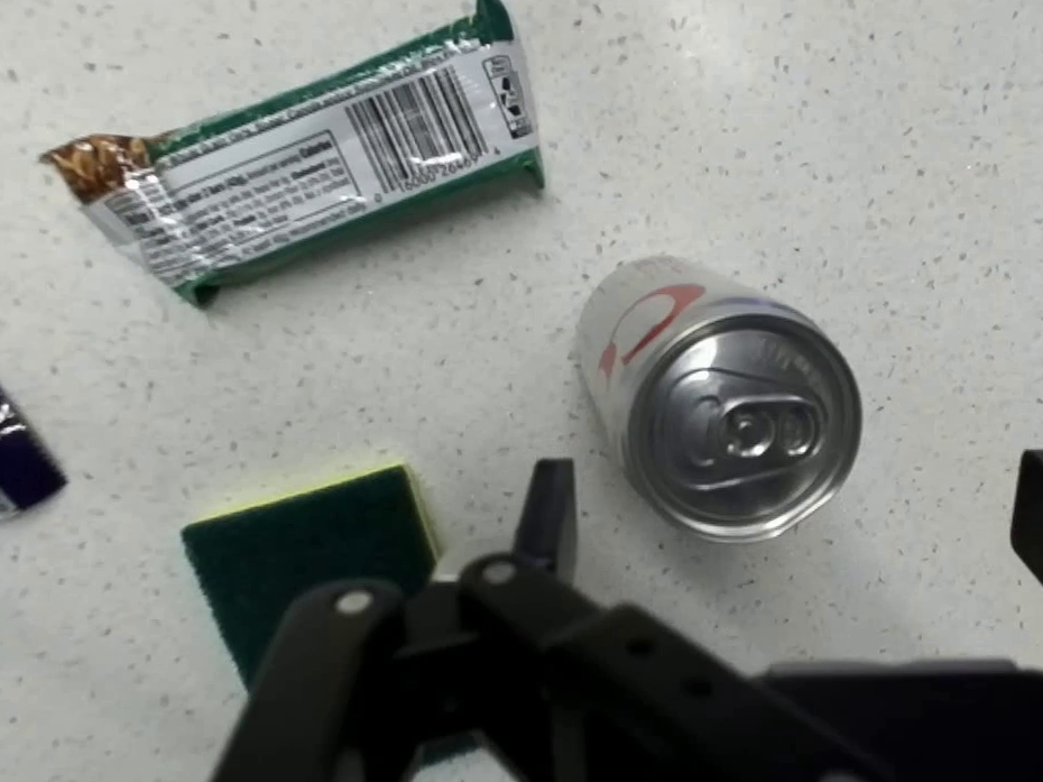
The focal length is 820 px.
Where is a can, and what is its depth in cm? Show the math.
Location: (717, 377)
Opposite edges: (628, 477), (795, 310)
Span in pixels = √((795 − 628)² + (477 − 310)²) = 236 px
Physical span ≈ 5.1 cm
Distance = focal length × physical span ÷ span in pixels = 820 × 5.1 ÷ 236 = 17.7 cm
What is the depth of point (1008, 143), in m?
0.286
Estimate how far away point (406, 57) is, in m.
0.232
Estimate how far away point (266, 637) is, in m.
0.265
